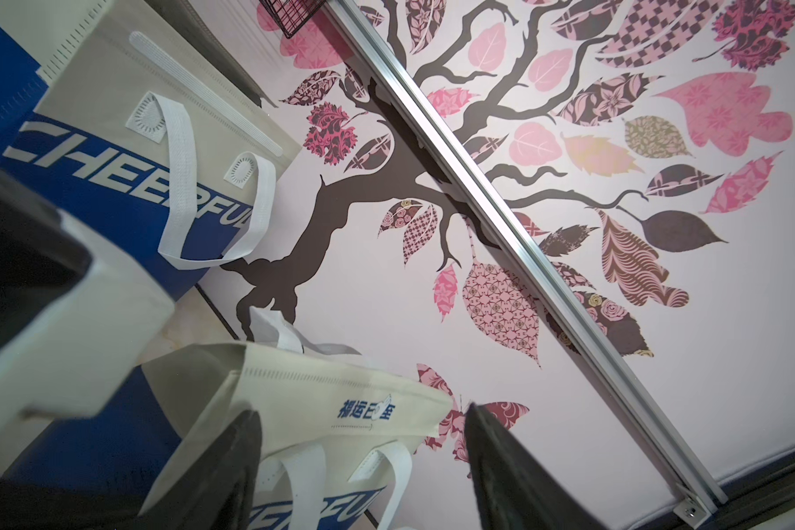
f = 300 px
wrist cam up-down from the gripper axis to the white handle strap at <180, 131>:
up: 0.06 meters
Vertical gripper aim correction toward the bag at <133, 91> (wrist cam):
up
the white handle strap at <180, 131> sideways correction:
left: 0.14 meters
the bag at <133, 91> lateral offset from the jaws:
left: 0.16 meters
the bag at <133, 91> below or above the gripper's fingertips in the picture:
above
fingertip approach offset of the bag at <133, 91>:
0.16 meters
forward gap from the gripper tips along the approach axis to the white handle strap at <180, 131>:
0.18 meters
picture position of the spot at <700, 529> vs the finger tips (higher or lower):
lower
